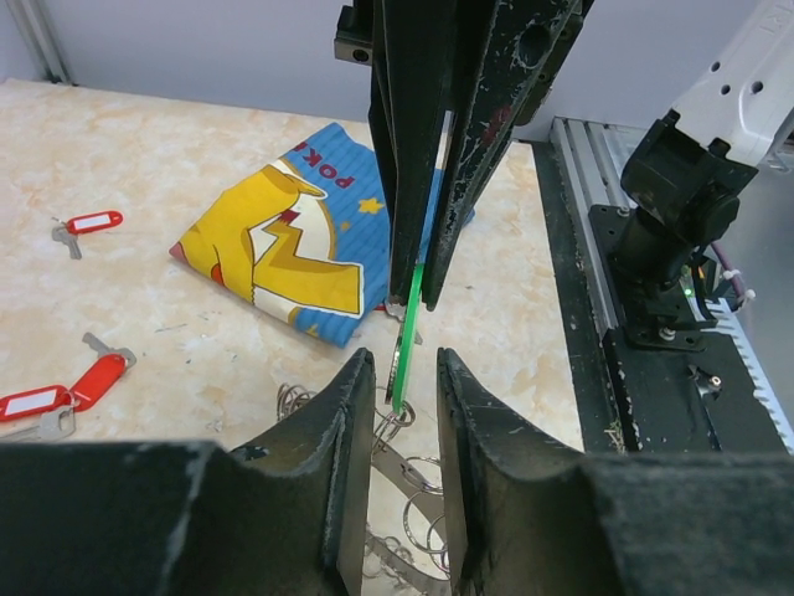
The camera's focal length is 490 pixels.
Q1. Suppose the image is mirrored so that its left and right trade places. Is the bare silver key at [62, 235] then on the left or right side?
A1. right

Q2. Would rotating the camera to the left push the bare silver key at [62, 235] further from the centre of view?
A2. no

